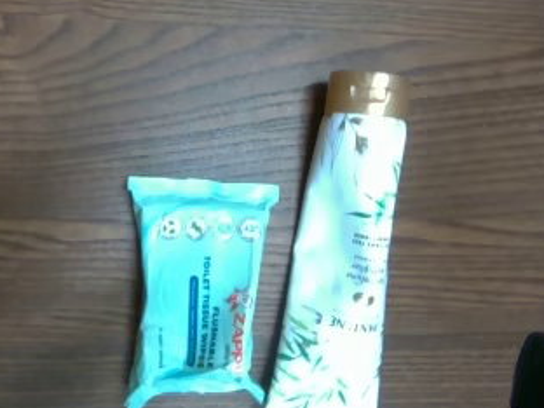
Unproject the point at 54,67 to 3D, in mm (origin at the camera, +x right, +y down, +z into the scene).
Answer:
(-130, -82, 322)

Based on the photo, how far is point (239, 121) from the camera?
13.78 inches

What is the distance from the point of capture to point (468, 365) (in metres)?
0.386

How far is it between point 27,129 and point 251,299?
16.3 centimetres

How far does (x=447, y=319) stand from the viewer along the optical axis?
0.383m

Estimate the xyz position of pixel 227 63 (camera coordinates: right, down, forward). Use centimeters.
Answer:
(-2.8, -8.8, 34.9)

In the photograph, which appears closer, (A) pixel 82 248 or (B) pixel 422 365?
(A) pixel 82 248

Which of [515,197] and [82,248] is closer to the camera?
[82,248]

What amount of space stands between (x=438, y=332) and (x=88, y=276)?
223 millimetres

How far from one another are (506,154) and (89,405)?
0.310m

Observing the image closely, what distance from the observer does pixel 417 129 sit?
0.380 meters

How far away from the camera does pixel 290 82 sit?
0.359 meters

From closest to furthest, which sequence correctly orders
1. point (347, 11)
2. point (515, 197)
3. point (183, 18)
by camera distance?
point (183, 18), point (347, 11), point (515, 197)

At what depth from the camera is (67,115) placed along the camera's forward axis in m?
0.323

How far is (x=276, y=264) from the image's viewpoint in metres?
0.354

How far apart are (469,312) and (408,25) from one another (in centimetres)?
19.2

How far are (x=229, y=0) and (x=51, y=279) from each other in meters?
0.202

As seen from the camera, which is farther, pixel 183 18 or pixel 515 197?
pixel 515 197

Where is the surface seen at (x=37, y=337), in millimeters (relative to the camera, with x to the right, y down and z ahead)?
(-135, 77, 317)

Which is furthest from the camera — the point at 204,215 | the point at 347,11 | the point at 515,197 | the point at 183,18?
the point at 515,197

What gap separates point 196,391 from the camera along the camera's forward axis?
12.43 inches

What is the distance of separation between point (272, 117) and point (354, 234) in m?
0.089

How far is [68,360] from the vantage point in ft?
1.056
